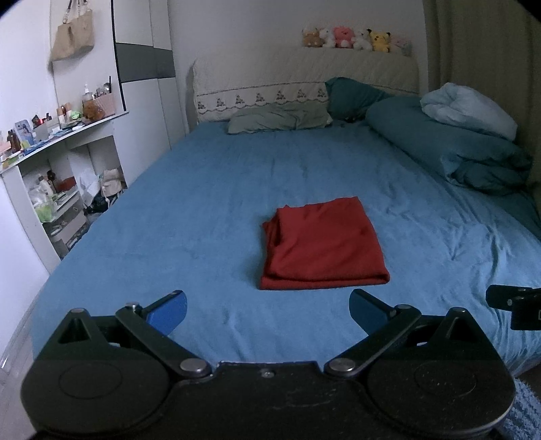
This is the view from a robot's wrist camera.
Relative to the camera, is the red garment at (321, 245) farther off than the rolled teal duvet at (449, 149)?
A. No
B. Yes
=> A
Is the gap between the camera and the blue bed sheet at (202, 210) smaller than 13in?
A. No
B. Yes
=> A
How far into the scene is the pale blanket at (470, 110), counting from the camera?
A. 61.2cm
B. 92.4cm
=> A
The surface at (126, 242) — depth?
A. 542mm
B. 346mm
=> A
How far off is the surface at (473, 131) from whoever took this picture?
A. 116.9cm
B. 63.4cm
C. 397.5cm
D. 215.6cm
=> B
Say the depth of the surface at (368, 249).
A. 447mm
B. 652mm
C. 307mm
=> A
